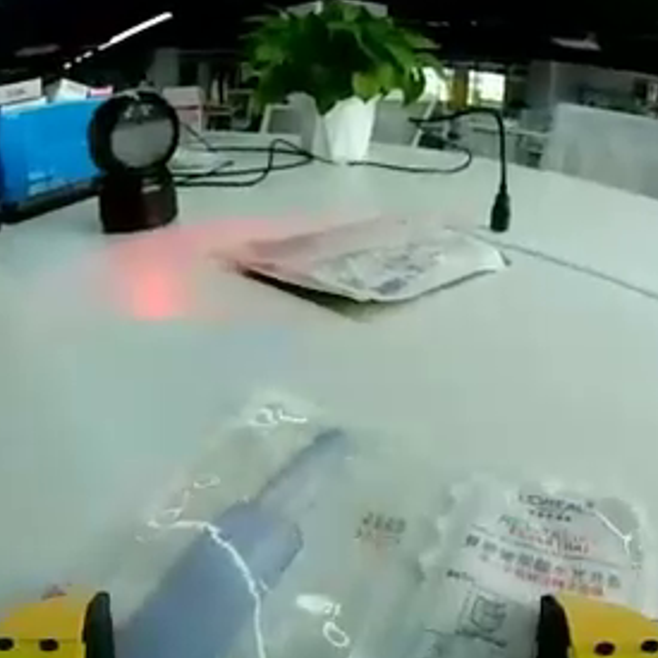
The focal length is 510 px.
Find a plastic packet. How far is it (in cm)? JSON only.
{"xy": [381, 259], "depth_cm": 32.5}
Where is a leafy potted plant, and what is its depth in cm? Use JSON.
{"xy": [345, 56], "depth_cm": 75.0}
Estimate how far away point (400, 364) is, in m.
0.236
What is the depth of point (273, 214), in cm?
49.9
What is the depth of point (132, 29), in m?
4.770
